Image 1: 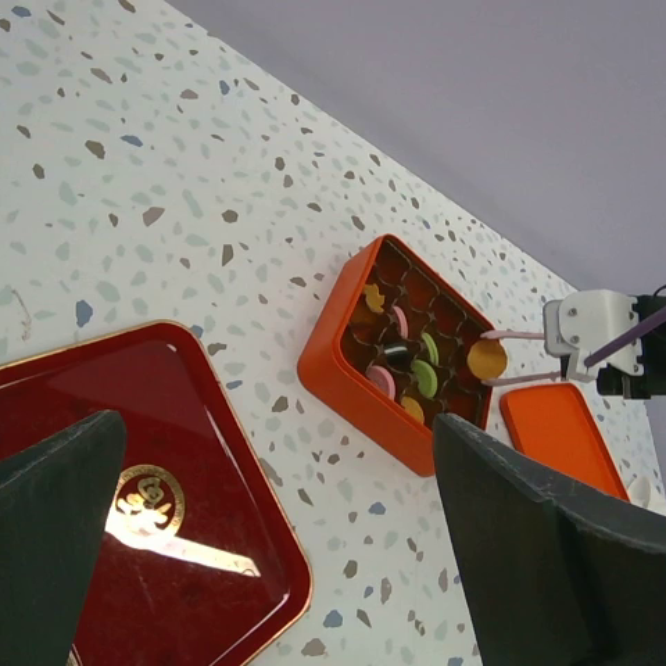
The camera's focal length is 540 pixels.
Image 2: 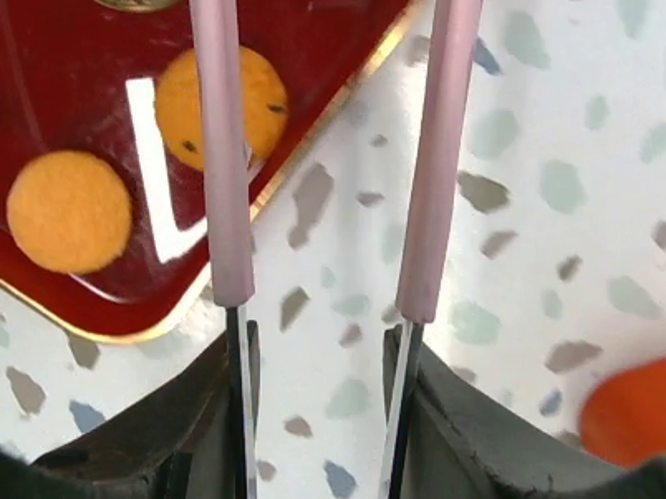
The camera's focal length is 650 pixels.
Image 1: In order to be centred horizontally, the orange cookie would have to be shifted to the left.
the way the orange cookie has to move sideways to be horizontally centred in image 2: right.
